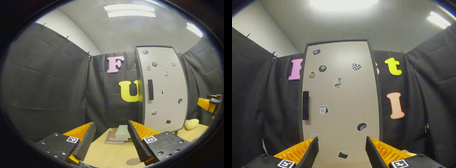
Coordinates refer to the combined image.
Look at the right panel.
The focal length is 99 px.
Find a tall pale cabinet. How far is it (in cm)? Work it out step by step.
Location: (341, 107)
Endpoints: (301, 107), (379, 105)
Span in the image = √((379 − 301)² + (107 − 105)²) = 78 px
True span ≈ 34.0 cm
Distance = focal length × true span ÷ span in the image = 99 × 34.0 ÷ 78 = 43.2 cm
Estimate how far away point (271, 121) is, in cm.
84.0
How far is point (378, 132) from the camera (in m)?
0.381
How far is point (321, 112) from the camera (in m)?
0.428
